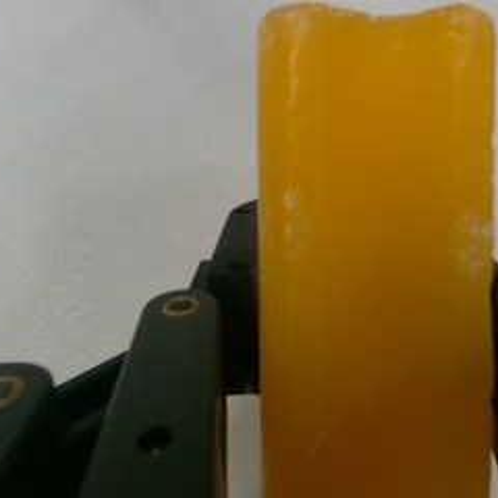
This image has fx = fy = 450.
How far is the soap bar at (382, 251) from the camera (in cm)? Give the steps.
Real size: about 3.7 cm
Opposite edges: (260, 251), (490, 251)
Size in the image = 490 - 260 = 230 px
Distance from the camera = focal length * real size / size in the image = 450 * 3.7 / 230 = 7.2 cm
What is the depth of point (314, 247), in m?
0.070
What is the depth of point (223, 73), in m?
0.160
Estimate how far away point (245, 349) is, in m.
0.087
